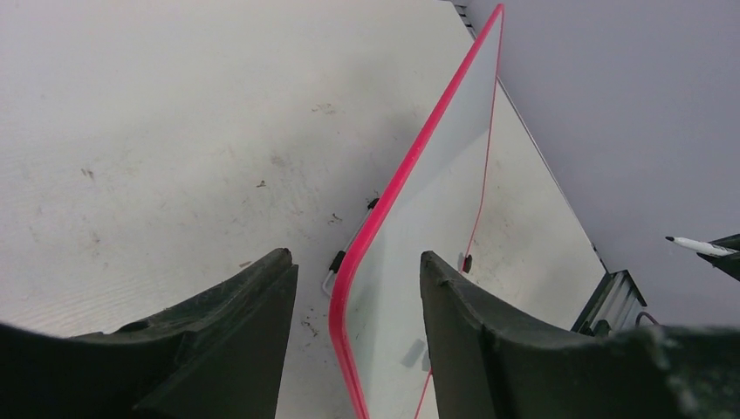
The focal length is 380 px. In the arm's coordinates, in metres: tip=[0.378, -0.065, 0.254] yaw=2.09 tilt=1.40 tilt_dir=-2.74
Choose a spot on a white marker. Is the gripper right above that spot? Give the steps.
White marker: pixel (702, 248)
Where the gripper would land: (354, 257)
Gap right in the image ≈ 0.336 m
Gap up in the image ≈ 0.073 m
Image right, in the arm's axes = (cos(yaw), sin(yaw)) = (cos(2.09), sin(2.09)) = (-0.496, 0.868)
Image up, in the arm's axes = (-sin(yaw), cos(yaw)) = (-0.868, -0.496)
Move = gap right * image right + gap up * image up = 0.336 * (-0.496, 0.868) + 0.073 * (-0.868, -0.496) = (-0.230, 0.255) m
Target = tip + move = (0.378, -0.065) + (-0.230, 0.255) = (0.148, 0.190) m
Length of the move = sqrt((-0.230)^2 + 0.255^2) = 0.343 m
Lined up (within 0.02 m)? 0.343 >= 0.02, so no
